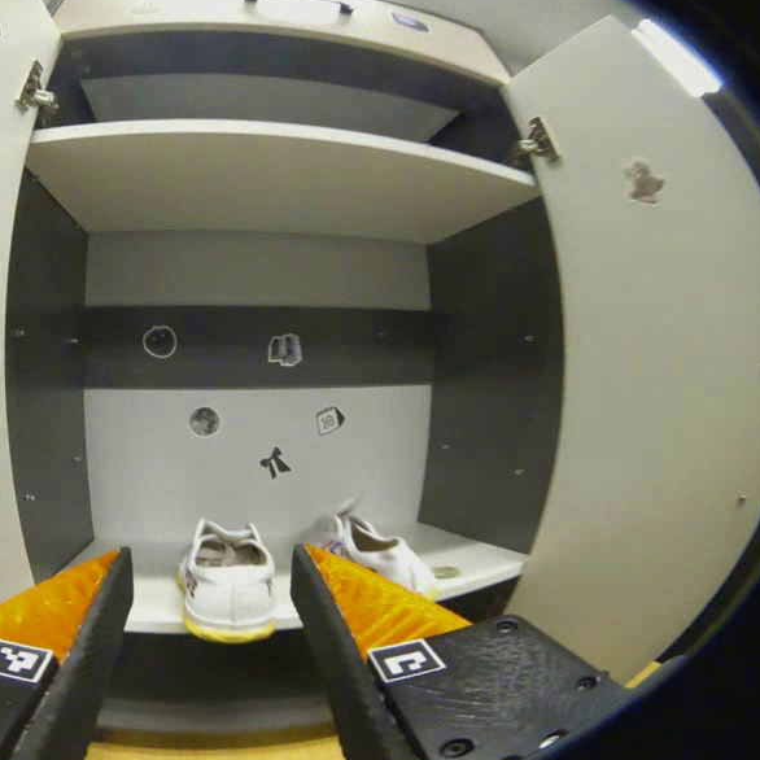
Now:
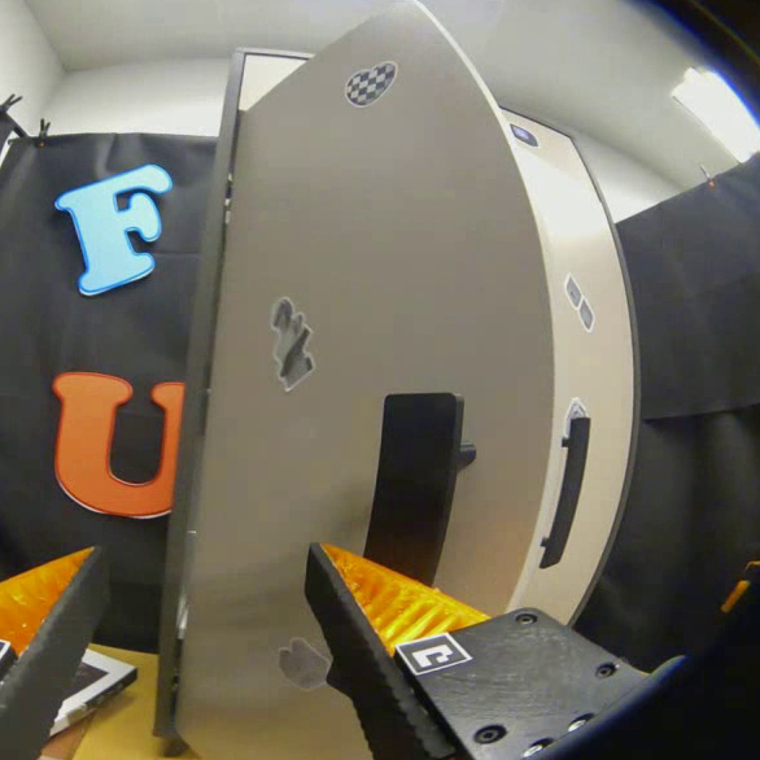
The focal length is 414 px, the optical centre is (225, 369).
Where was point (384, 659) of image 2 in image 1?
on the gripper
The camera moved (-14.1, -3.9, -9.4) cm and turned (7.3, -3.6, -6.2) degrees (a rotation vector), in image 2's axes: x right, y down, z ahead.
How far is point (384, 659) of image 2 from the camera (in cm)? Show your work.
In image 1: it moves with the camera, so can't triangulate
Estimated depth ≈ 6.9 cm
